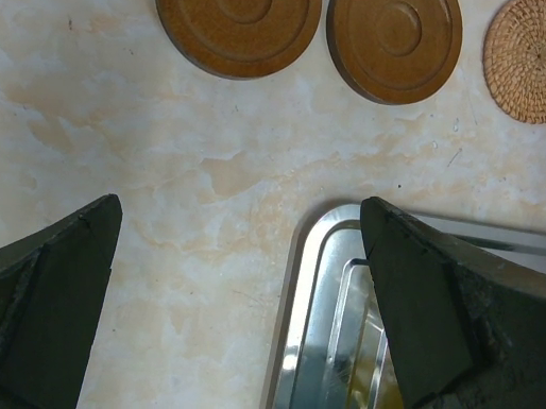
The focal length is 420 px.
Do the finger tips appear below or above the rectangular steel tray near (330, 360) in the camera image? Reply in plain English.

The finger tips appear above the rectangular steel tray near (330, 360) in the camera image.

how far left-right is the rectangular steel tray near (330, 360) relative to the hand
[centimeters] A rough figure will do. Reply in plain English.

Taken left-right from the claw, the rectangular steel tray near (330, 360) is located 7 centimeters right.

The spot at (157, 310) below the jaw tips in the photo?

Yes.

